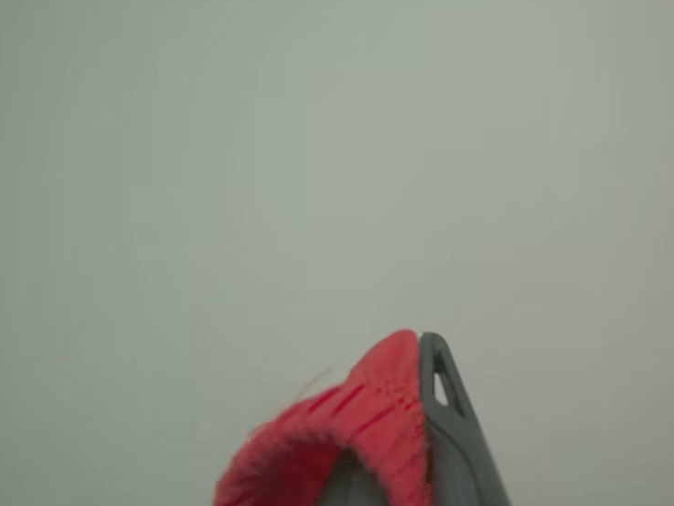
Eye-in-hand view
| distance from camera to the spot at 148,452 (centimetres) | 52.1 |
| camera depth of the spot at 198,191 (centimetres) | 52.8 |
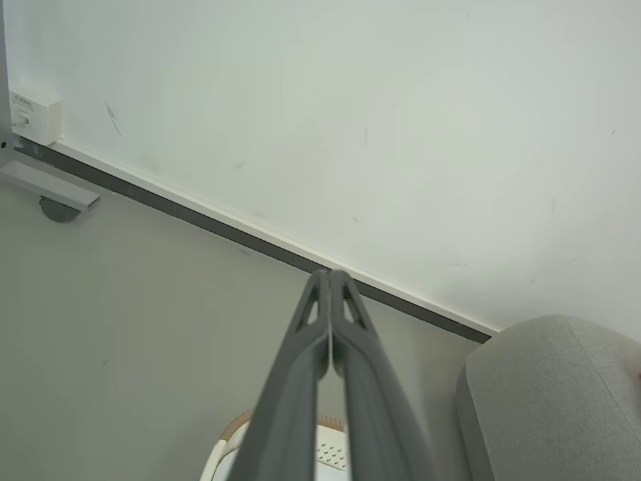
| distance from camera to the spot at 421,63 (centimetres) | 56.4 |
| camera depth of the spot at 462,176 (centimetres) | 67.0 |
